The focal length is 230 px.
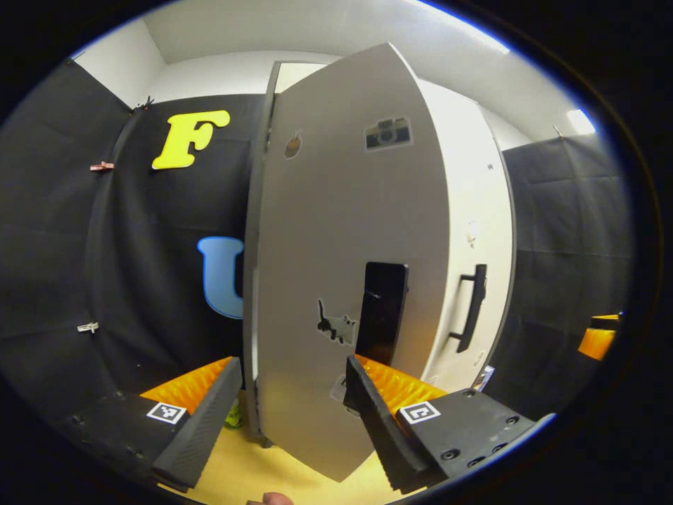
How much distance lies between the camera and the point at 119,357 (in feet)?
1.55

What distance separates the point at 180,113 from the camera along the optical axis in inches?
25.29

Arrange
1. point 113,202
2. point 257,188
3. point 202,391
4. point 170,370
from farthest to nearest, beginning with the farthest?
point 170,370, point 113,202, point 257,188, point 202,391

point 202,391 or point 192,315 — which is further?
point 192,315

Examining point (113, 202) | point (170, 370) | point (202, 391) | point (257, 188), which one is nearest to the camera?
point (202, 391)

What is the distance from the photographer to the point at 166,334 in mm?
619

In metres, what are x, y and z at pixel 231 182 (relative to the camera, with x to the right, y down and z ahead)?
(-0.378, -0.304, 0.739)

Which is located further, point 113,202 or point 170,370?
point 170,370

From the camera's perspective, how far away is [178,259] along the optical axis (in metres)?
0.66

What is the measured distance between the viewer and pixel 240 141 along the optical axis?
0.75 meters

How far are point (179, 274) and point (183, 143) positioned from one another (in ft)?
1.98

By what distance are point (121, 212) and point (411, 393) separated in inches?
38.15

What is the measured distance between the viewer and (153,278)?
0.61 meters

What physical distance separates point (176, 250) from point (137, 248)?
0.521 feet

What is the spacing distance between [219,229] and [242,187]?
19.6 cm

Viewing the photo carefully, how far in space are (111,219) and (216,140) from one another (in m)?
0.56

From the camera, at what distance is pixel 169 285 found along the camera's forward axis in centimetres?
64.0

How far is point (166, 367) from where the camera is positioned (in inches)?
23.79

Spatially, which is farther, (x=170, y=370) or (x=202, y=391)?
(x=170, y=370)

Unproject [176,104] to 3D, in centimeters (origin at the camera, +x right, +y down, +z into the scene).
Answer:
(-70.2, -82.5, 63.3)

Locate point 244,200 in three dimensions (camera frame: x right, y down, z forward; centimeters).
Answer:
(-32.9, -21.8, 75.8)

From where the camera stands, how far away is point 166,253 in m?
0.64

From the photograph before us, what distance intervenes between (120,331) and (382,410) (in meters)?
0.97
